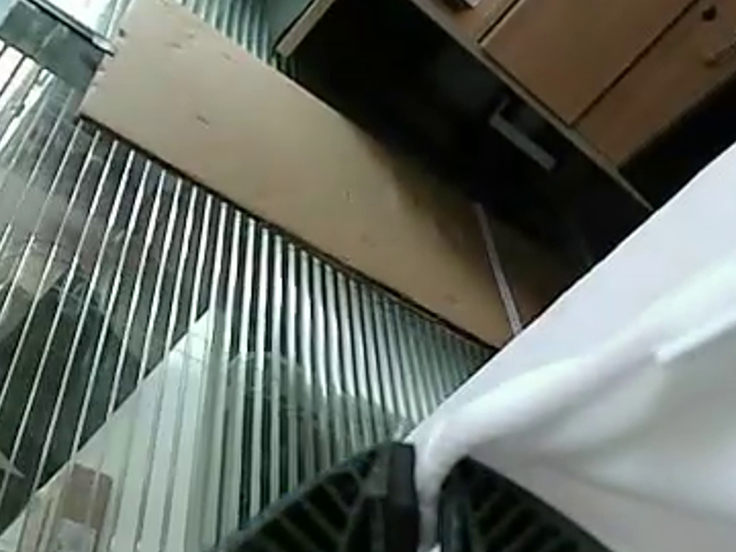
Length of the straight line joining the spot at pixel [401, 111] and the spot at pixel [319, 420], in feet? Just the number.
Answer:
3.2
Length of the straight line joining the spot at pixel [133, 473] and the spot at pixel [430, 272], in feet? Just the number.
Answer:
2.2
Length of the straight line joining the spot at pixel [154, 334] and the spot at pixel [645, 148], in feet? Just the number.
Answer:
2.4
Compared with the spot at pixel [401, 111], is the spot at pixel [645, 148] closer to the camera? (yes/no)
Answer:
yes
Am I right that the spot at pixel [154, 334] is closer to the camera than the spot at pixel [651, 150], or not? (yes/no)
Answer:
yes
How far away from the viewer does the spot at pixel [133, 473] sit, in feet? Just the number.
Answer:
3.1
